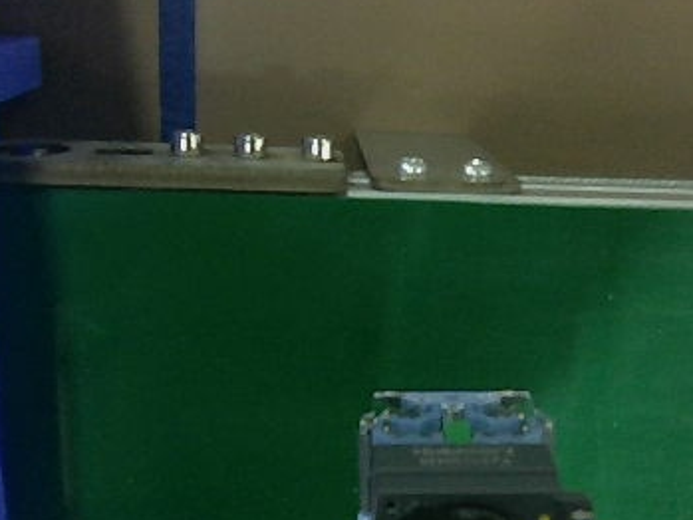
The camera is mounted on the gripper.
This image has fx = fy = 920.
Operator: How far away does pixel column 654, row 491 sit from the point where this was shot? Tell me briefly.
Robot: Roughly 22.3 cm from the viewpoint.
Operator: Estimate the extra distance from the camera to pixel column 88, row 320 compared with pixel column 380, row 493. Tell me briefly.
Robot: Approximately 4.4 cm.
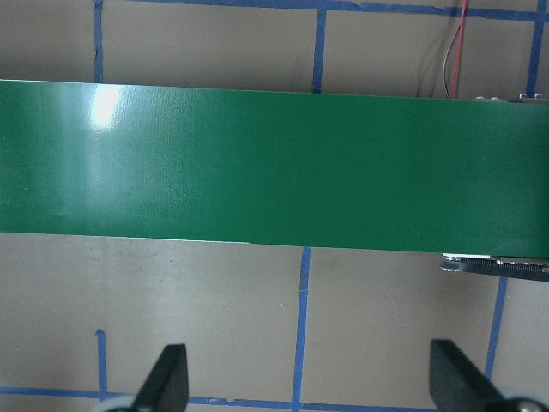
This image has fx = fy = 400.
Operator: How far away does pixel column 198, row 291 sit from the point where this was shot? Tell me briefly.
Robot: Roughly 48.3 cm from the viewpoint.
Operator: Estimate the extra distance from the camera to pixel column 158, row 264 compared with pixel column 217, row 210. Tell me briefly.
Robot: Approximately 8.7 cm.
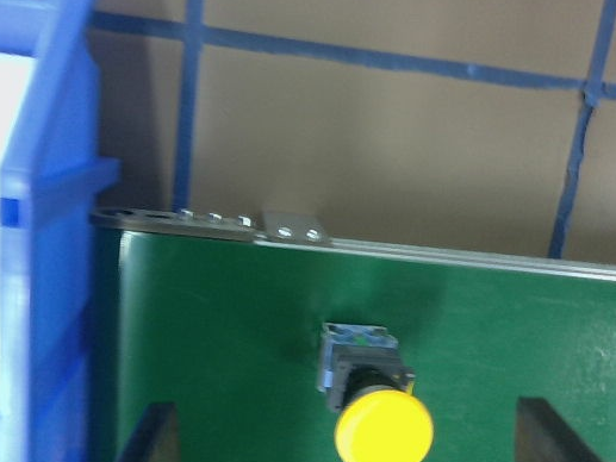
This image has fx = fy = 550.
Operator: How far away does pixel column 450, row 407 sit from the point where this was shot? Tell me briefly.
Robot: Roughly 30.2 cm from the viewpoint.
